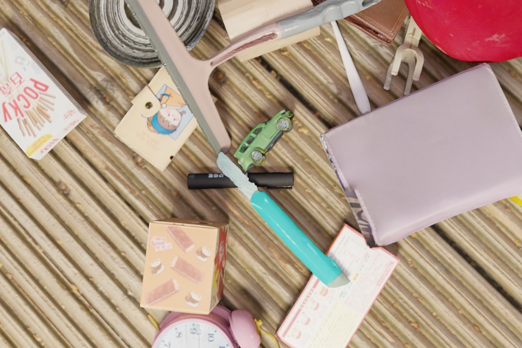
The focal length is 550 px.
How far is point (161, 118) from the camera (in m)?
0.681
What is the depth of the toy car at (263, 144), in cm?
66.8
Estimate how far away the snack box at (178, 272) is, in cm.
63.5
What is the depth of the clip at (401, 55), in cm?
65.4
